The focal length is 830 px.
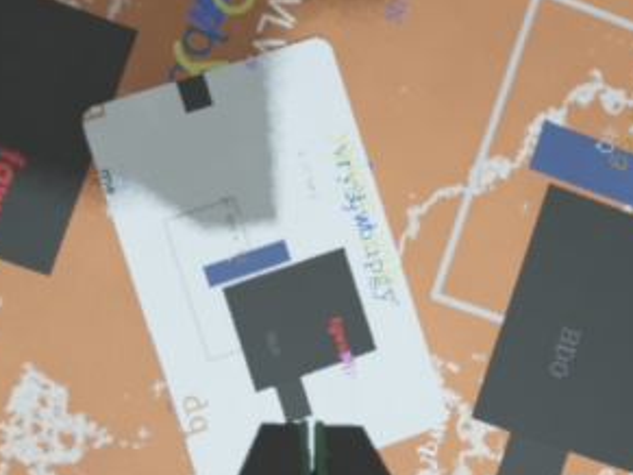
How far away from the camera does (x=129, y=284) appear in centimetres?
17.0

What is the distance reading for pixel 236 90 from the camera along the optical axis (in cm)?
17.1

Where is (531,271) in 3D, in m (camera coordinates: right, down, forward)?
(0.046, 0.007, 0.186)

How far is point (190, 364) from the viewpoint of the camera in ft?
0.567

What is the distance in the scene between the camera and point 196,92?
16.9cm

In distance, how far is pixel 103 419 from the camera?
171mm

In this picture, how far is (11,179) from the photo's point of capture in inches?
6.47

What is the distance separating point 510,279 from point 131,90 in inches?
3.55

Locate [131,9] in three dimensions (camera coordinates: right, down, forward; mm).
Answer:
(-38, -47, 166)

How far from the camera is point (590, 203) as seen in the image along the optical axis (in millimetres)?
188

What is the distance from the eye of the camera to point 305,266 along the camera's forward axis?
176 millimetres
